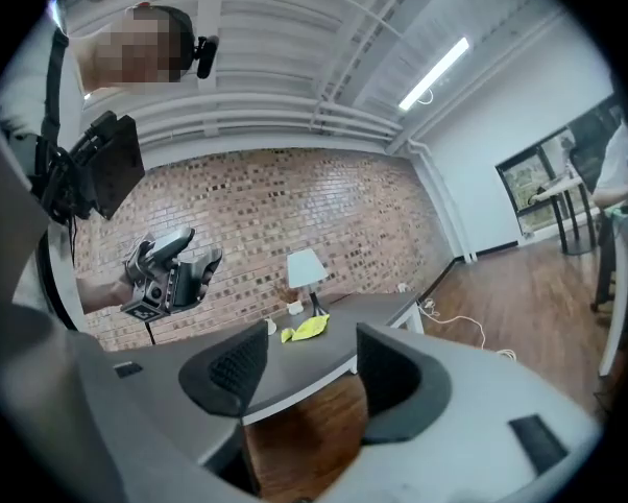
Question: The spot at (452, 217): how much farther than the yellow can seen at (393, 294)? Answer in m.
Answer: I don't see any yellow can in this image.

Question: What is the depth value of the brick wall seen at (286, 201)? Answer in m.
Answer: The brick wall seen at (286, 201) sits about 1.45 meters away.

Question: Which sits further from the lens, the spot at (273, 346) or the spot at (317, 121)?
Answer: The spot at (317, 121).

